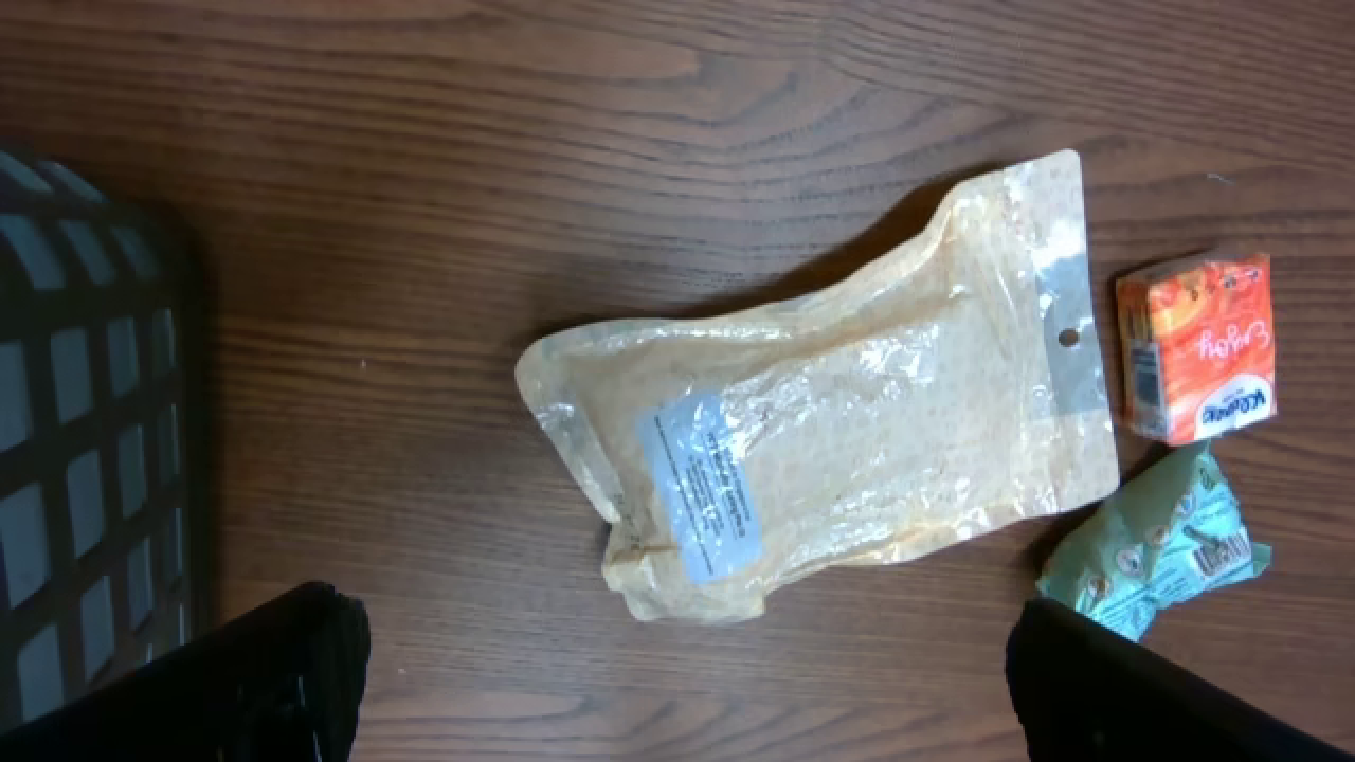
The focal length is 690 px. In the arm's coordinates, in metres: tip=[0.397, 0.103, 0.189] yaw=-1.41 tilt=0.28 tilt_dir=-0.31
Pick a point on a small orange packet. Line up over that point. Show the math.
Small orange packet: at (1197, 320)
Spot straight below the gripper: (621, 381)
Offset right in the picture ≈ 0.237 m
Offset up in the picture ≈ 0.021 m
Picture right, in the arm's axes = (cos(yaw), sin(yaw)) = (cos(-1.41), sin(-1.41)) = (0.160, -0.987)
Picture up, in the arm's axes = (-sin(yaw), cos(yaw)) = (0.987, 0.160)
Move = offset right × picture right + offset up × picture up = 0.237 × (0.160, -0.987) + 0.021 × (0.987, 0.160) = (0.059, -0.231) m
Target = tip + move = (0.397, 0.103) + (0.059, -0.231) = (0.456, -0.128) m
Length of the move = √(0.059² + (-0.231)²) = 0.238 m
Lined up to begin with (within 0.02 m)? 0.238 ≥ 0.02, so no
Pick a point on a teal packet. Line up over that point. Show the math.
Teal packet: at (1165, 547)
Spot straight below the gripper: (621, 381)
Offset right in the picture ≈ 0.237 m
Offset up in the picture ≈ -0.078 m
Picture right, in the arm's axes = (cos(yaw), sin(yaw)) = (cos(-1.41), sin(-1.41)) = (0.160, -0.987)
Picture up, in the arm's axes = (-sin(yaw), cos(yaw)) = (0.987, 0.160)
Move = offset right × picture right + offset up × picture up = 0.237 × (0.160, -0.987) + (-0.078) × (0.987, 0.160) = (-0.039, -0.246) m
Target = tip + move = (0.397, 0.103) + (-0.039, -0.246) = (0.358, -0.143) m
Length of the move = √((-0.039)² + (-0.246)²) = 0.249 m
Lined up to begin with (within 0.02 m)? 0.249 ≥ 0.02, so no
